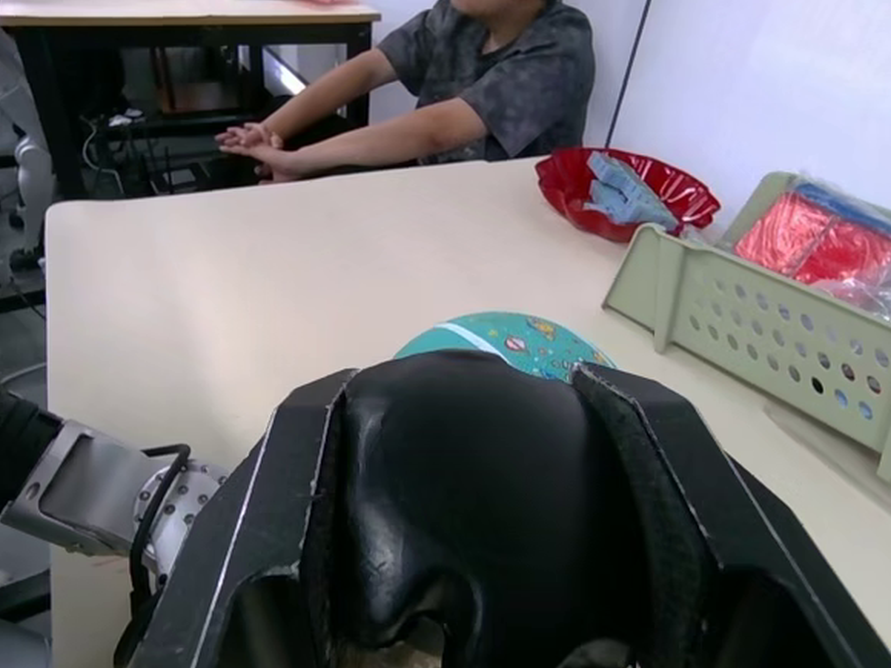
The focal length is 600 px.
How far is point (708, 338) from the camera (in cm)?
56.0
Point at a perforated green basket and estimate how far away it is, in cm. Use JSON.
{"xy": [819, 353], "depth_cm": 49.4}
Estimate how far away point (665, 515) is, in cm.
6.3
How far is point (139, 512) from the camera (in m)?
0.314
